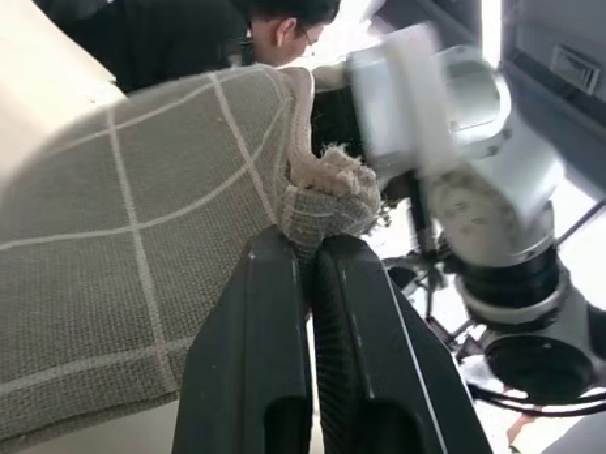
Nearer to camera: point 271,270, or point 387,141?
A) point 271,270 B) point 387,141
A
Find the distance between point 357,175 and the camera.
A) 87mm B) 57mm
A
Now find how far point 197,153 is from point 174,350.
A) 40mm B) 95mm C) 62mm D) 26mm
C
Work out how far point 251,77 is from the camera's viewpoint.
A) 75mm B) 287mm C) 147mm D) 38mm
C
the depth at point 20,352?
A) 181mm B) 104mm C) 313mm D) 542mm
B
how far between point 387,141 and point 251,77
A) 123mm B) 65mm
B
Find the real distance, not the image one, between point 357,175 and point 20,352.
A) 39mm B) 79mm
B
If I'm looking through this camera, how far away is point 174,350?
A) 182mm B) 99mm C) 336mm D) 54mm
B
